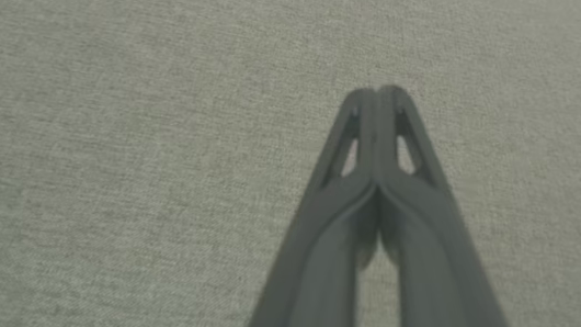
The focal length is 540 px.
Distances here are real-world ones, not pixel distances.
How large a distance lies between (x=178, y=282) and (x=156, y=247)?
0.050 ft

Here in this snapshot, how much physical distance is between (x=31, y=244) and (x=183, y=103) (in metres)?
0.078

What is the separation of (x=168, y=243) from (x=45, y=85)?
9.3 centimetres

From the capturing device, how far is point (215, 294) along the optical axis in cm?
20.2

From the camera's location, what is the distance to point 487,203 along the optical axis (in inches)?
9.33

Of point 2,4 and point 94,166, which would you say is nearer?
point 94,166

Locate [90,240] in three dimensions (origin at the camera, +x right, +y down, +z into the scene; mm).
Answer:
(-67, 25, 208)

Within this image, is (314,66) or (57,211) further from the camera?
(314,66)

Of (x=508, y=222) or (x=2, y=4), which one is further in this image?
(x=2, y=4)

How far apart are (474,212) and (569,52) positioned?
167 mm

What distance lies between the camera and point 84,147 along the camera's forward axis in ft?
0.753

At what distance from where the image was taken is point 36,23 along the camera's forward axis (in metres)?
0.269

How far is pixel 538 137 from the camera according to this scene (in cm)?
26.7

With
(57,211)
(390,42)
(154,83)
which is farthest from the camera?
(390,42)

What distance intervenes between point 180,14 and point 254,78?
0.191 feet

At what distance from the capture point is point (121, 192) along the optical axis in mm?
220

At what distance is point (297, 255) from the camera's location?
0.239ft

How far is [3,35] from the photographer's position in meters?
0.261

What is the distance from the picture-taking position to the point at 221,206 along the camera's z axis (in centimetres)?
22.1

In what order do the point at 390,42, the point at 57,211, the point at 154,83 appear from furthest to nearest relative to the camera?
the point at 390,42 → the point at 154,83 → the point at 57,211

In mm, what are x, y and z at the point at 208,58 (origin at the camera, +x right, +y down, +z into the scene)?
(-39, -51, 268)

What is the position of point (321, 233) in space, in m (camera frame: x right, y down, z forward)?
(0.004, 0.009, 0.075)

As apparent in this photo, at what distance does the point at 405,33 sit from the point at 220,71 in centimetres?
11.2
